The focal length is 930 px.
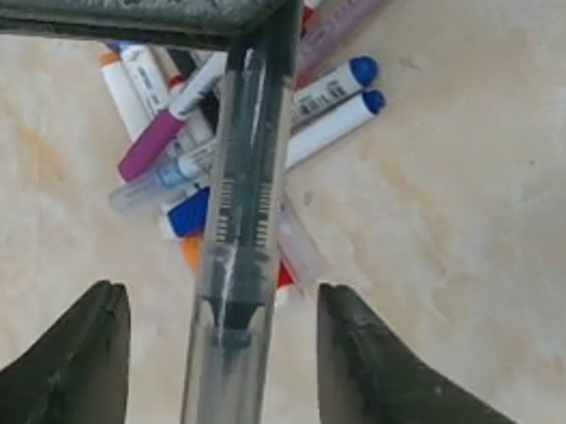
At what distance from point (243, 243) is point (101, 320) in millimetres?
22

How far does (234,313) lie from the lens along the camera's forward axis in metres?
0.125

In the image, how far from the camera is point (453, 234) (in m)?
0.332

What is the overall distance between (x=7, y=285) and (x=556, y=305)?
31.1cm

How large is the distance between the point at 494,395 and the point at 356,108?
0.112m

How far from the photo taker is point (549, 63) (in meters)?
0.304

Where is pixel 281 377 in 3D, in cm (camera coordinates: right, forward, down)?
(-0.1, 38.8, 6.9)

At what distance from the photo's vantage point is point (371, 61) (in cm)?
33.9

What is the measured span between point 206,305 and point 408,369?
3.1cm

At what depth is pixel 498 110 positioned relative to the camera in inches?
12.47

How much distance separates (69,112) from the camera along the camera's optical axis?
457mm

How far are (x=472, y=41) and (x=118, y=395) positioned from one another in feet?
0.745

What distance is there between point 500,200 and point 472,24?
61mm

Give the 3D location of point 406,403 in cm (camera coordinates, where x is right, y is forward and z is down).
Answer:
(1.3, 9.7, 2.0)

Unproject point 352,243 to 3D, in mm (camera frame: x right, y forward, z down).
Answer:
(26, 359, 12)

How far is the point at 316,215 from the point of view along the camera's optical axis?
369 mm

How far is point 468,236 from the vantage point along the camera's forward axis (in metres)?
0.329

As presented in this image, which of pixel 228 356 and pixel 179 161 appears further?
pixel 179 161

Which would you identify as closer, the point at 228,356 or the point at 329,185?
the point at 228,356

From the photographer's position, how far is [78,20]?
0.121 meters
